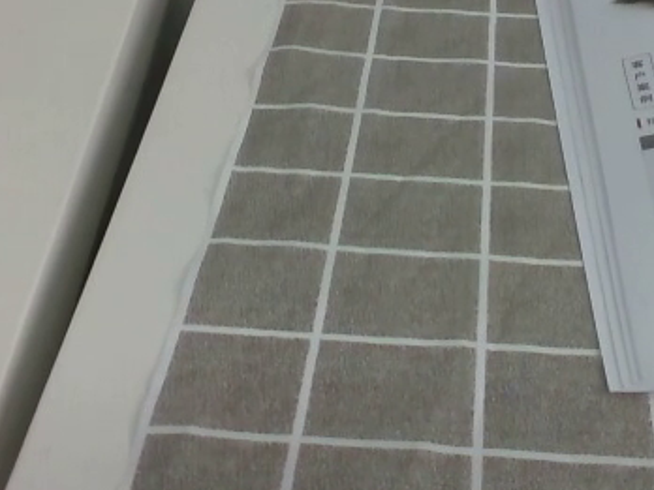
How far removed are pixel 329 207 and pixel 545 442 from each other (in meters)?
0.124

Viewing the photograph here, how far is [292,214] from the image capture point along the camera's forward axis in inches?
15.69

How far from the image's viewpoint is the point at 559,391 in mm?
333

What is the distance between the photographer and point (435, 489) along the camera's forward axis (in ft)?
1.010

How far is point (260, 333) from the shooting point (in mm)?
356

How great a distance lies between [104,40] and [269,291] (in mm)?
172

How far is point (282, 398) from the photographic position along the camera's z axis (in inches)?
13.18

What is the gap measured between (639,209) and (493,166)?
0.057 meters

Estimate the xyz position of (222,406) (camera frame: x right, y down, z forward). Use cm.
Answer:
(-3.0, 4.7, 33.4)

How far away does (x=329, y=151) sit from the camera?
1.398ft

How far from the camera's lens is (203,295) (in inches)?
14.54

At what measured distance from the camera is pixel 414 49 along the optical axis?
47.8 cm

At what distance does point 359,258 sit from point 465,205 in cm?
4.6

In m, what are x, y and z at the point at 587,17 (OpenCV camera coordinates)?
(0.112, -0.098, 0.482)

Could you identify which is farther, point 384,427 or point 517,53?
point 517,53

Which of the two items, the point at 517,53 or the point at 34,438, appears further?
the point at 517,53

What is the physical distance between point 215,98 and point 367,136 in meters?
0.065

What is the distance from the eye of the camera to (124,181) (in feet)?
1.477

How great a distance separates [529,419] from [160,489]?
0.105 m

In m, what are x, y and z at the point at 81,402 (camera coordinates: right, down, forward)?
(-0.071, 0.046, 0.338)
